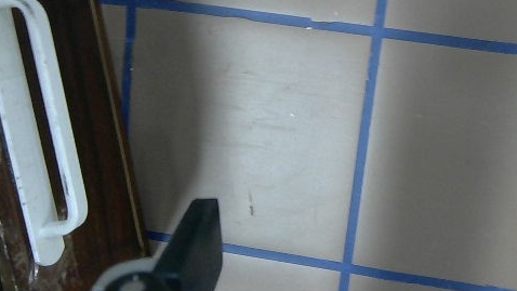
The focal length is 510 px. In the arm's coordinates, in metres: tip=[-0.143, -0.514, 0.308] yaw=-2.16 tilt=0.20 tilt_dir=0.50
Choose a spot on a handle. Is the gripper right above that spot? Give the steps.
Handle: at (2, 50)
Going straight down, the gripper lands at: (415, 89)
Error right in the picture ≈ -0.251 m
Error up in the picture ≈ 0.048 m
Picture right, in the arm's axes = (cos(yaw), sin(yaw)) = (cos(-2.16), sin(-2.16)) = (-0.556, -0.831)
Picture up, in the arm's axes = (-sin(yaw), cos(yaw)) = (0.831, -0.556)
Move = error right × picture right + error up × picture up = -0.251 × (-0.556, -0.831) + 0.048 × (0.831, -0.556) = (0.179, 0.182) m
New position = tip + move = (-0.143, -0.514) + (0.179, 0.182) = (0.036, -0.332) m
Length of the move = √(0.179² + 0.182²) = 0.255 m
Lined up (within 0.02 m)? 0.255 ≥ 0.02, so no
